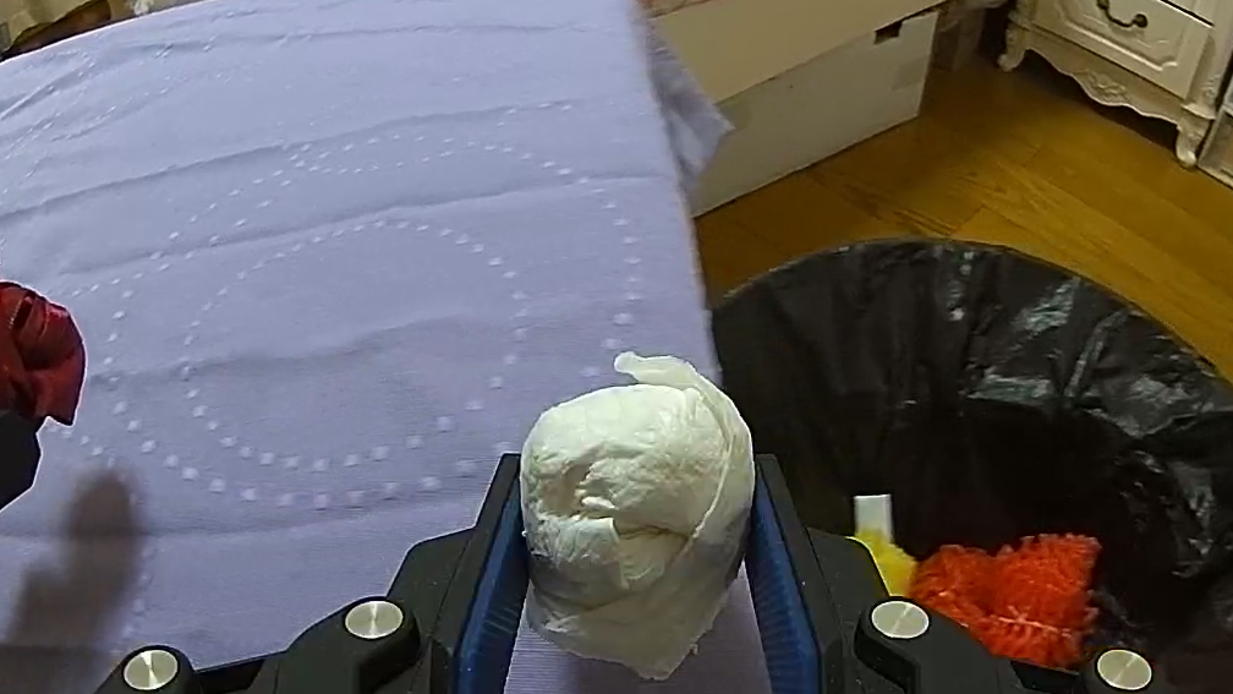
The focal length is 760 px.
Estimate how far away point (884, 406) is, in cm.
32.5
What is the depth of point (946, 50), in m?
1.52
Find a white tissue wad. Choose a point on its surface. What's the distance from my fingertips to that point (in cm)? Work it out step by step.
Where the fingertips would meet: at (648, 500), depth ≈ 12.9 cm
White tissue wad: at (640, 507), depth ≈ 9.5 cm
Forward = object depth - fingertip depth = 9.5 - 12.9 = -3.4 cm
Right of the fingertips ≈ -0.1 cm
Down from the fingertips ≈ -0.9 cm
Total distance = √(forward² + right² + down²) = √((-3.4)² + (-0.1)² + (-0.9)²) = 3.5 cm
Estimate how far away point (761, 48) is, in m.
1.01
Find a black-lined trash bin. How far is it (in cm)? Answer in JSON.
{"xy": [1067, 359], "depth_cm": 30.0}
